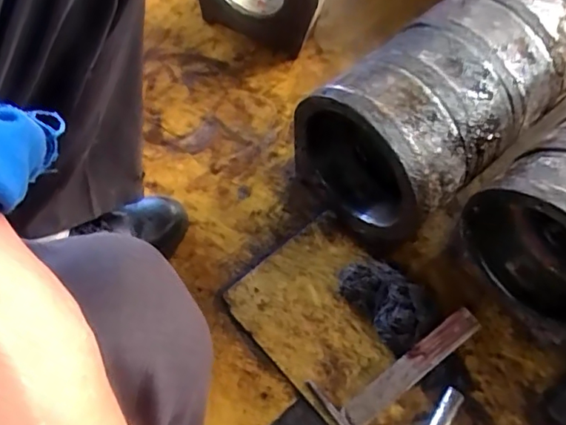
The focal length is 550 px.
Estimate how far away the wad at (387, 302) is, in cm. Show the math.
Opposite edges: (352, 262), (420, 339)
True size: about 14.1 cm
Size in the image = sqrt((420 - 352)^2 + (339 - 262)^2) = 103 px
Depth = focal length * true size / size in the image = 550 * 14.1 / 103 = 75.3 cm
